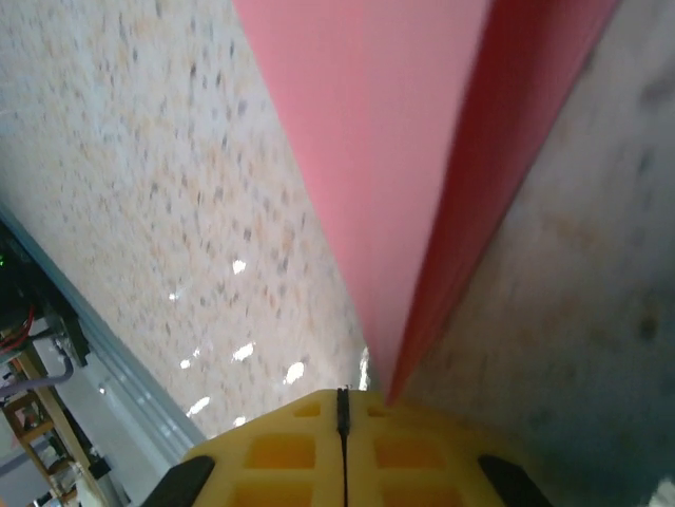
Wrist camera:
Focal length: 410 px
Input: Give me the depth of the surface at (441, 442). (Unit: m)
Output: 0.067 metres
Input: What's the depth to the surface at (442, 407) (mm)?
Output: 79 millimetres
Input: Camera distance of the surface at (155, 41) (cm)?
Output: 9.5 centimetres
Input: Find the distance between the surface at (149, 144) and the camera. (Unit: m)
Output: 0.118 metres
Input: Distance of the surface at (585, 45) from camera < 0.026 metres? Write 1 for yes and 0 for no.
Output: 0
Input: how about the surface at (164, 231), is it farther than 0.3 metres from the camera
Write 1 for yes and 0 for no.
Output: 0
